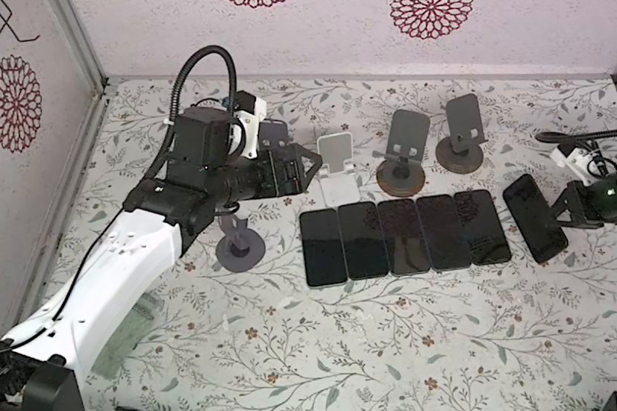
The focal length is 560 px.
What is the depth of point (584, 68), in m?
1.274
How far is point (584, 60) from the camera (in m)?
1.250
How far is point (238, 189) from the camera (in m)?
0.702
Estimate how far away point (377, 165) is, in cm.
108.3
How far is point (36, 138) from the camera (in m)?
1.043
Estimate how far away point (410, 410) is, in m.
0.808
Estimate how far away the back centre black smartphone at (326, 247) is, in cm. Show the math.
Opposite edges: (326, 206), (326, 288)
Real size ≈ 15.1 cm
Size in the image = 288 - 206 = 82 px
Depth = focal length × real size / size in the image = 560 × 15.1 / 82 = 103.1 cm
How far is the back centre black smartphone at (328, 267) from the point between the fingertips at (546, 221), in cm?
37.6
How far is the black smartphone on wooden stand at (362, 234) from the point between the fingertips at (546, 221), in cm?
31.4
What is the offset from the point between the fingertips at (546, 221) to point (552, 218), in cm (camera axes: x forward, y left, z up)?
-1.2, -0.5, 0.8
